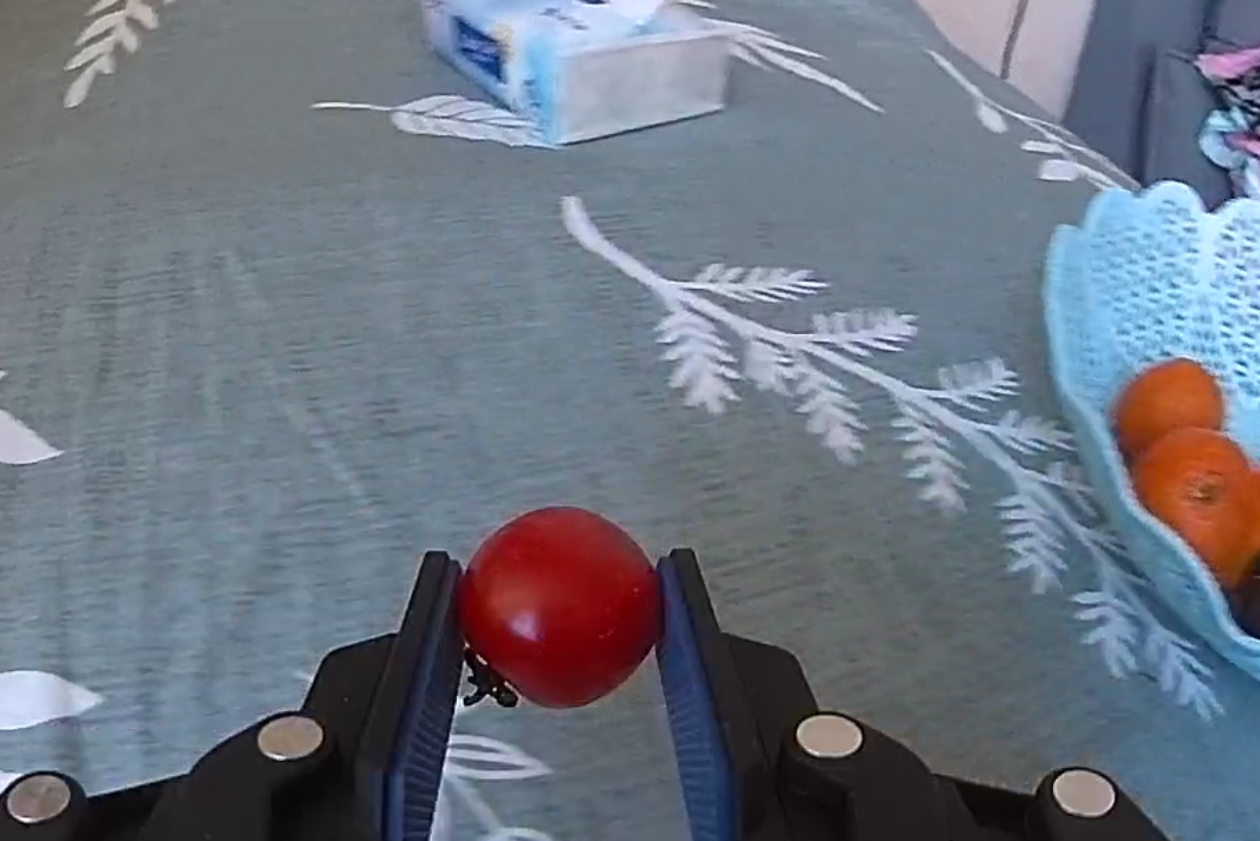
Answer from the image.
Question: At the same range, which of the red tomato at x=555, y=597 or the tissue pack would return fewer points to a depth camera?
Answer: The red tomato.

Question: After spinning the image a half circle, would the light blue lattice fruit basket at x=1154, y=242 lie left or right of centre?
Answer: Left.

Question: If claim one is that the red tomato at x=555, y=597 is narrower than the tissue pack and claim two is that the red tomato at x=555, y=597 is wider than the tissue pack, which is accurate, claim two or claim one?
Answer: Claim one.

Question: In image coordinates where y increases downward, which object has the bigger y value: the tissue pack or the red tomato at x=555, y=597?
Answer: The red tomato.

